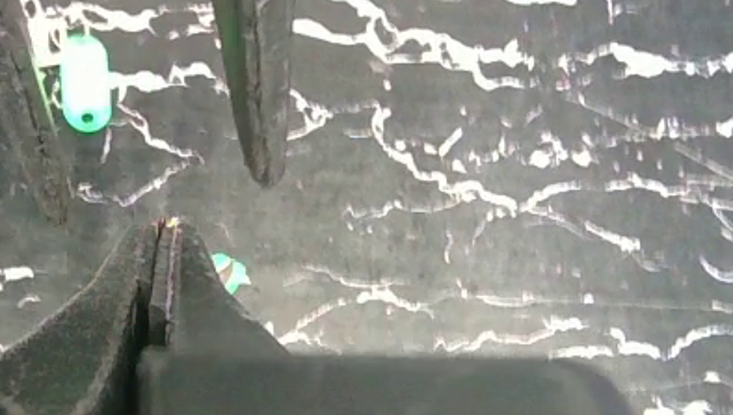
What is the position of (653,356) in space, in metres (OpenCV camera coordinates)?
(0.125, 0.066, 0.402)

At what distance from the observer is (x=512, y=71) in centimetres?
42.7

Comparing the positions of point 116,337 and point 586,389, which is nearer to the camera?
point 586,389

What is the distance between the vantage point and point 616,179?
16.71 inches

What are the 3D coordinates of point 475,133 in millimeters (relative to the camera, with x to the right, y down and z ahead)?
(51, -37, 411)

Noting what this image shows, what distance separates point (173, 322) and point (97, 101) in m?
0.291

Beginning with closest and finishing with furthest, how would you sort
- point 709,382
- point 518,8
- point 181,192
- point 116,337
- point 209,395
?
point 209,395 < point 116,337 < point 181,192 < point 709,382 < point 518,8

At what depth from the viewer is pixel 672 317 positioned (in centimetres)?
41.0

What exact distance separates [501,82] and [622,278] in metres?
0.108

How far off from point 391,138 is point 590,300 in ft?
0.382

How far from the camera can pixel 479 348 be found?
0.379 metres

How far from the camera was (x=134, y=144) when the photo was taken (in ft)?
1.184

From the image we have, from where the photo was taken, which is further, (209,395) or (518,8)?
(518,8)

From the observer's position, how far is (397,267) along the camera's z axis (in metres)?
0.380

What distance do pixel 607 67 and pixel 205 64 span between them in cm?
20.8

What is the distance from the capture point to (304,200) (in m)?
0.377

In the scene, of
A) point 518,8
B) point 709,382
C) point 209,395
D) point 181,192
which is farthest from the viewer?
point 518,8

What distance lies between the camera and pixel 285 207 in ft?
1.223

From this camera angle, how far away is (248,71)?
149 mm

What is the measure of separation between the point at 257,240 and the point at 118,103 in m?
0.092

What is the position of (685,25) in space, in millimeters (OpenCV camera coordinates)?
(166, -99, 465)

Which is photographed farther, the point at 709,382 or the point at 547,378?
the point at 709,382

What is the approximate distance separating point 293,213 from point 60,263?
107 millimetres
